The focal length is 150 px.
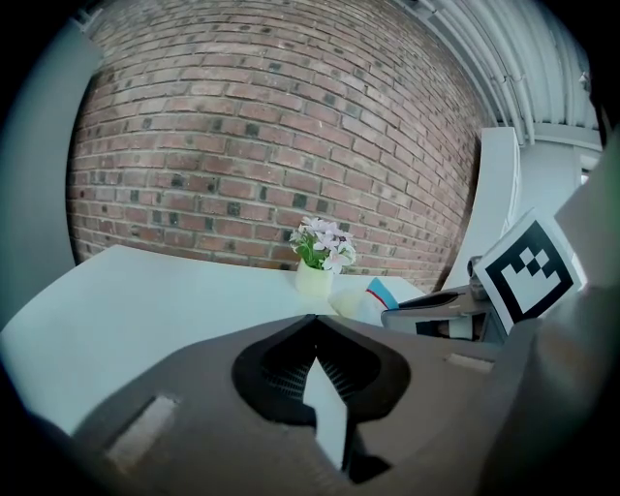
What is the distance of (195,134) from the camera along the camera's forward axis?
279 millimetres

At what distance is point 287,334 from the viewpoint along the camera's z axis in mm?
70

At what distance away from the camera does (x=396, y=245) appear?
2.022 ft

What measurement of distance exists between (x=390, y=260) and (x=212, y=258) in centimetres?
72.4

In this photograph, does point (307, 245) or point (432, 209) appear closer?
point (307, 245)

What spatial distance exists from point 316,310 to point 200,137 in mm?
553

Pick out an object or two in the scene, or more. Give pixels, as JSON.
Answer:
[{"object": "box", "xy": [350, 302]}]

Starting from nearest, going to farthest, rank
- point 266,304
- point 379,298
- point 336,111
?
1. point 379,298
2. point 266,304
3. point 336,111

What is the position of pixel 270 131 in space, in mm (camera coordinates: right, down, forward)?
(-115, -321, 339)

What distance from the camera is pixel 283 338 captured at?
66 millimetres

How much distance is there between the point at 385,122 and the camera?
40.6 centimetres

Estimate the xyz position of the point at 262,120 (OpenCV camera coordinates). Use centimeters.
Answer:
(-13.8, -34.9, 32.0)

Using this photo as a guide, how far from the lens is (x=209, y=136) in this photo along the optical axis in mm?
295

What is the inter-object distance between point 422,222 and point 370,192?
1.224 feet

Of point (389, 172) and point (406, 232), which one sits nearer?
point (389, 172)

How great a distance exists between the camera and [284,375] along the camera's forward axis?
6.1cm

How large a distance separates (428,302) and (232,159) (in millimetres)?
513

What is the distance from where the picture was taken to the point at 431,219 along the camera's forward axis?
63.7 centimetres
